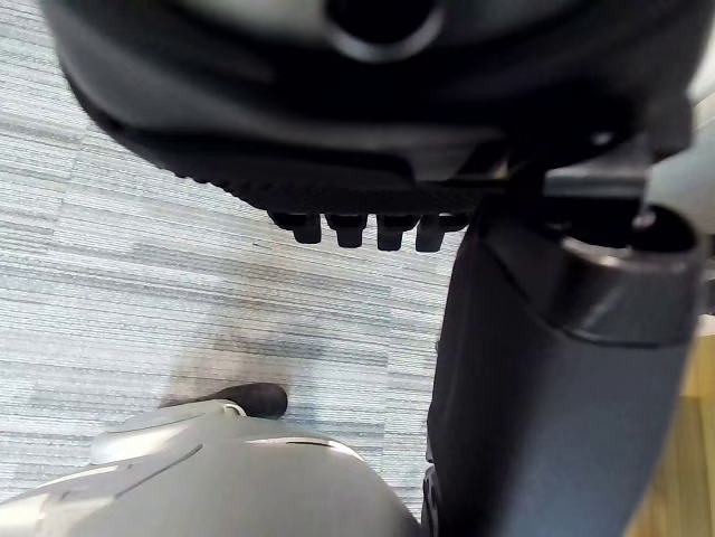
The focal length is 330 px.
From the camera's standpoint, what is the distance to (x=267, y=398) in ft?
1.674

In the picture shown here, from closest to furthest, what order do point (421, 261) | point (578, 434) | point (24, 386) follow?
point (578, 434) < point (24, 386) < point (421, 261)

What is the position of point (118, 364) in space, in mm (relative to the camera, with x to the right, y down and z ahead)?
(-363, 112, 476)

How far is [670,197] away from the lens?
581 mm

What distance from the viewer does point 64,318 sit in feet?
1.526

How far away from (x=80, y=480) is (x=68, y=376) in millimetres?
453

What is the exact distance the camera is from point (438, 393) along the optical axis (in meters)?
0.061

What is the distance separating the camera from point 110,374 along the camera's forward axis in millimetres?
471

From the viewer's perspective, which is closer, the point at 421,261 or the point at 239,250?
the point at 239,250

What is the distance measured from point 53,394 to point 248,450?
49.9cm

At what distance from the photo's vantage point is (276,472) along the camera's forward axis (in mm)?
117

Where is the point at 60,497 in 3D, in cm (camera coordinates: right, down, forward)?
(-10.4, 7.0, 10.8)

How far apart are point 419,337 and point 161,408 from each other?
42.9 centimetres

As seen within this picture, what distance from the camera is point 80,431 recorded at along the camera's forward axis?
1.473 ft

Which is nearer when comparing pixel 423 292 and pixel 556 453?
pixel 556 453

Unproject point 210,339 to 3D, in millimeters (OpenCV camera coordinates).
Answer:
(-251, 84, 518)

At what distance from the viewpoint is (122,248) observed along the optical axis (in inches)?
19.71

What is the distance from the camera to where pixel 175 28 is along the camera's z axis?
1.58 inches

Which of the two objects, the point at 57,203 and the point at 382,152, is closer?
the point at 382,152

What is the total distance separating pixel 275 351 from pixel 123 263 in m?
0.262

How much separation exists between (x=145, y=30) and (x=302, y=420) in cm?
56.2

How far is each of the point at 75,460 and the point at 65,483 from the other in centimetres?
45.1

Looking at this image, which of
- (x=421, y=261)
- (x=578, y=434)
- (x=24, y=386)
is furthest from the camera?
(x=421, y=261)
